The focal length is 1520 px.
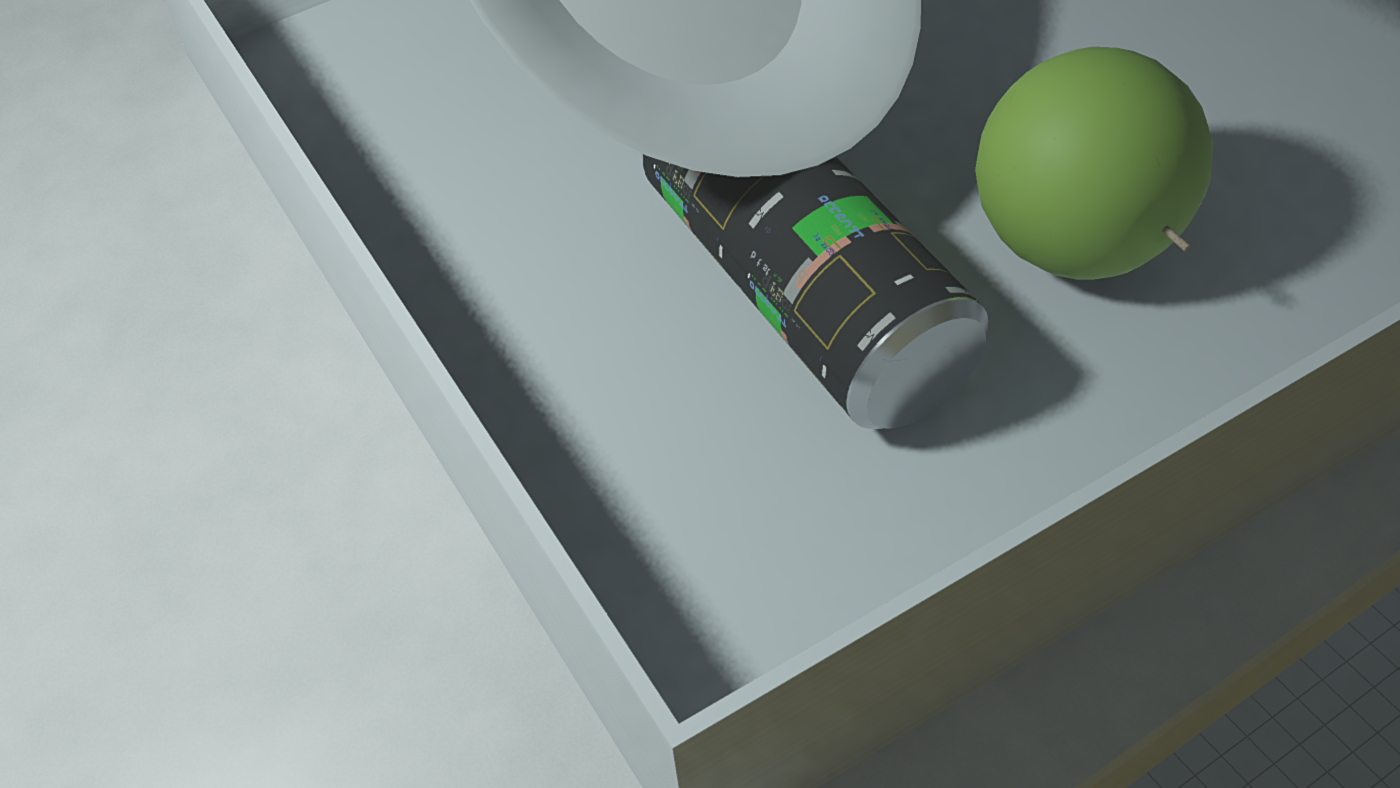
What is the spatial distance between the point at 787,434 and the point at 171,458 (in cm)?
20.2

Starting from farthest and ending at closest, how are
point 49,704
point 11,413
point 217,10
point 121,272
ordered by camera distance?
point 217,10 > point 121,272 > point 11,413 > point 49,704

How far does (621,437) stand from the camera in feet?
1.618

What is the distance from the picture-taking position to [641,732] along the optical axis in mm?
380

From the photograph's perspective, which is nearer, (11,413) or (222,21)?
(11,413)

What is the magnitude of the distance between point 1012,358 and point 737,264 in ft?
0.317

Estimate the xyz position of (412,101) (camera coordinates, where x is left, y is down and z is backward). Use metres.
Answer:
(0.113, -0.115, -0.597)

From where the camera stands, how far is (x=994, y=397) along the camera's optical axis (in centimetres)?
49.5

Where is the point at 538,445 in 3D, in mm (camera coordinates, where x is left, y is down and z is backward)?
(52, 17, -493)

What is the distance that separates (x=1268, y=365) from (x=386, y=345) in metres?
0.284

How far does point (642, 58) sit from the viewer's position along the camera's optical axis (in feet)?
1.607

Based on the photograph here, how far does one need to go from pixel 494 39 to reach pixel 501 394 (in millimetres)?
182

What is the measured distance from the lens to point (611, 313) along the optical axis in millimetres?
525

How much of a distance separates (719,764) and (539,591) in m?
0.082

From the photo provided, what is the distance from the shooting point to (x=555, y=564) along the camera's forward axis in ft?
1.251

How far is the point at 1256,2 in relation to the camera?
0.606m

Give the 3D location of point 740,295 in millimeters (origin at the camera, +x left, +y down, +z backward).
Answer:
(-14, -34, -527)

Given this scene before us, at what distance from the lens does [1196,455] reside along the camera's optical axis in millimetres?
402

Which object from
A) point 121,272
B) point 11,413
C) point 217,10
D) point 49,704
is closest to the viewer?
point 49,704

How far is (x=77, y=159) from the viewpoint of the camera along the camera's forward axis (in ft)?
1.940

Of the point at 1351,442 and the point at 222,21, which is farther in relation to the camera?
the point at 222,21

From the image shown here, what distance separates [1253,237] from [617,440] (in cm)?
23.3
